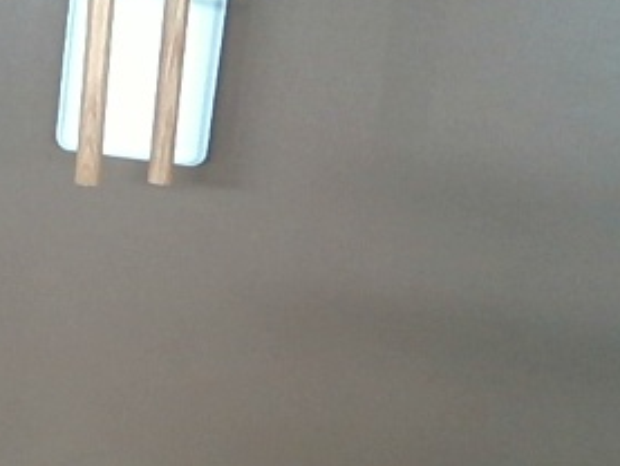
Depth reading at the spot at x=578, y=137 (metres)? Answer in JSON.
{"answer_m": 0.625}
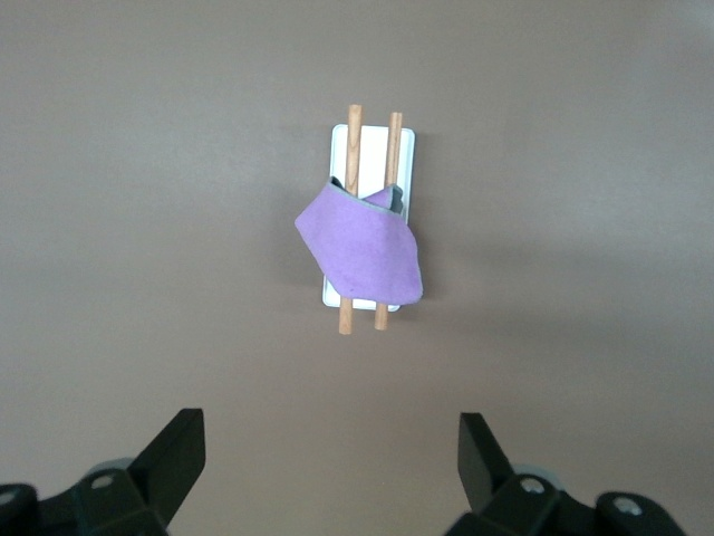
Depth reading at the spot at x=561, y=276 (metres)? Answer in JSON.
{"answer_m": 0.578}
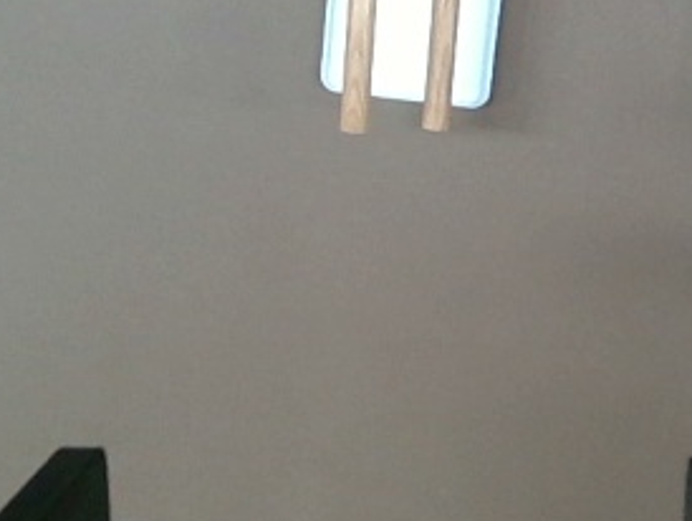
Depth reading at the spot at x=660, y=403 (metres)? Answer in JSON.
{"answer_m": 0.635}
